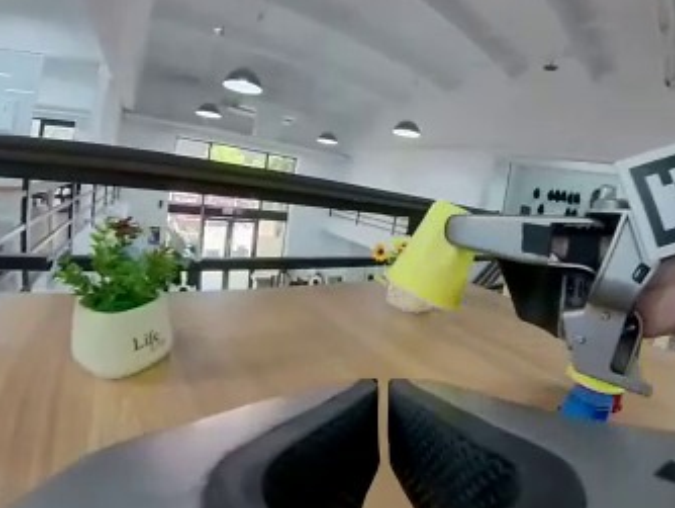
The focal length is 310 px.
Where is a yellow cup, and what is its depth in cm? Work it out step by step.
Location: (431, 266)
Opposite edges: (411, 238), (470, 269)
Span in the image = sqrt((470 - 411)^2 + (269 - 238)^2) = 67 px
Real span ≈ 5.4 cm
Distance from the camera = focal length * real span / span in the image = 310 * 5.4 / 67 = 25.0 cm
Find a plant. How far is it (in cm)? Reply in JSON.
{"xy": [124, 282], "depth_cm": 28.1}
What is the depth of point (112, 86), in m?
3.53
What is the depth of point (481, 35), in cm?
401.7
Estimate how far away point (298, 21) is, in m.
3.99
